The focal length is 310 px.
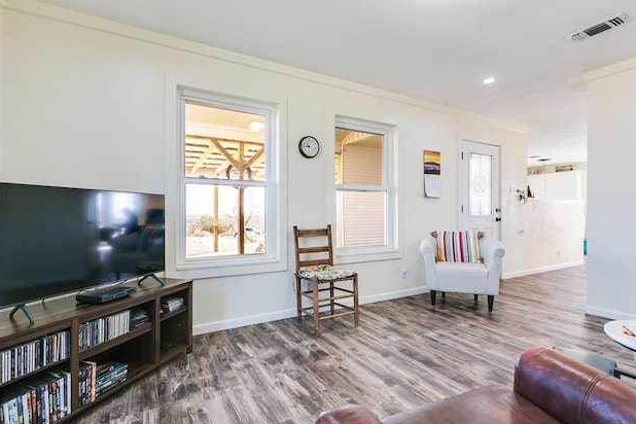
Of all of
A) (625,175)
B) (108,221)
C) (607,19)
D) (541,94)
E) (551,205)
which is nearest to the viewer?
(108,221)

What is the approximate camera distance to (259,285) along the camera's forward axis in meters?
3.04

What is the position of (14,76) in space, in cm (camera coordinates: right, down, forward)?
(-202, -90, 208)

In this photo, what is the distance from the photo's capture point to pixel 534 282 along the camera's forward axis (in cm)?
476

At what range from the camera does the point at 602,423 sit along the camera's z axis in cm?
92

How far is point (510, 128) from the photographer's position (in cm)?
501

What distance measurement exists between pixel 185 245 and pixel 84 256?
3.23 ft

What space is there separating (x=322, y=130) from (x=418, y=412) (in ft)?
9.14

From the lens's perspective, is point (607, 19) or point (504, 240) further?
point (504, 240)

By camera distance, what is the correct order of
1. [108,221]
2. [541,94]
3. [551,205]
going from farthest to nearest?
[551,205] → [541,94] → [108,221]

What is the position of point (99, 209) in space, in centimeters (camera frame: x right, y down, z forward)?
(-133, -2, 190)

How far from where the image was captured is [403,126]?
3.95m

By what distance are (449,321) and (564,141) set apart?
213 inches

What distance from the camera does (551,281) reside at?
15.8 feet

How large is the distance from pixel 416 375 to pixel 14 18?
360 centimetres

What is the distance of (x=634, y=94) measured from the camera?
300 centimetres

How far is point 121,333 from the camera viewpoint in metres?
1.89

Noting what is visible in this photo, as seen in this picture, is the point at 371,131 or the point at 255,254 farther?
the point at 371,131

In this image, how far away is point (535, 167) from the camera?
32.2 feet

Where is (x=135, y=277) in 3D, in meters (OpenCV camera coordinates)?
(-1.25, 0.45, 2.14)

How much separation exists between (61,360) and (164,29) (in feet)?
7.88

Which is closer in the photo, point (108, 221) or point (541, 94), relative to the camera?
point (108, 221)

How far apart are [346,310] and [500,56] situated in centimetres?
291
